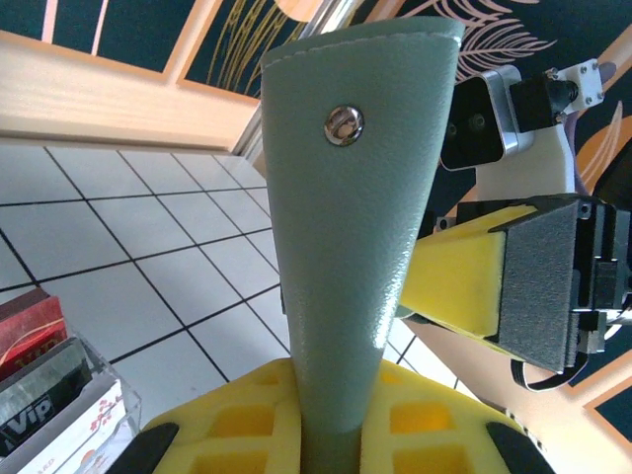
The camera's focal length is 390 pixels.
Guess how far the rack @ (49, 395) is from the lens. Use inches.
9.8 inches from the camera.
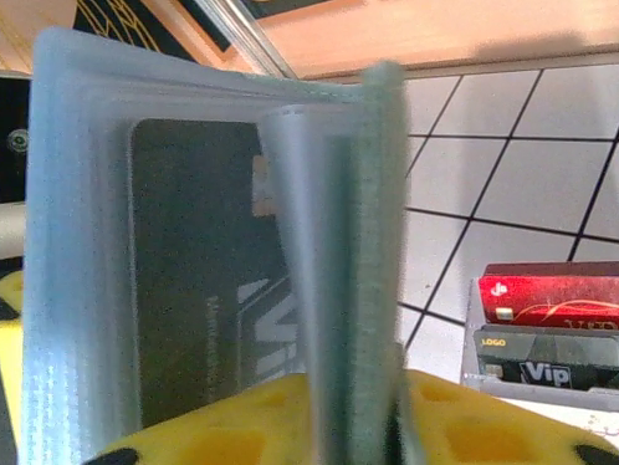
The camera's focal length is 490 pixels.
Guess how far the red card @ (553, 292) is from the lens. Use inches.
11.6 inches from the camera.
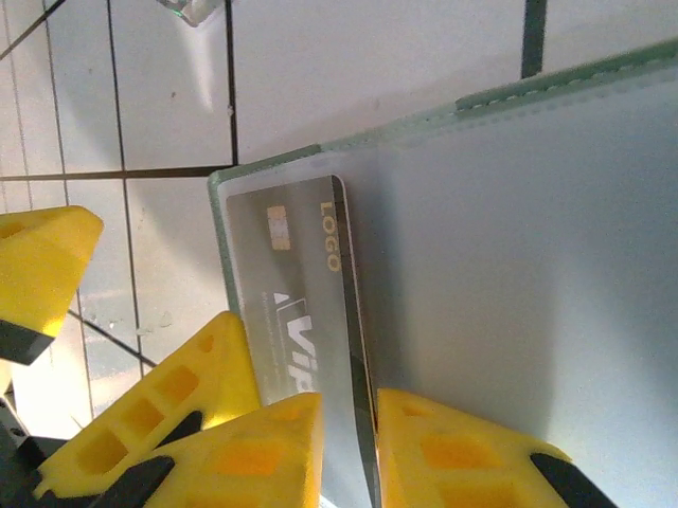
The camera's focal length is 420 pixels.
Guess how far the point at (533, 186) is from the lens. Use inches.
3.2 inches from the camera.
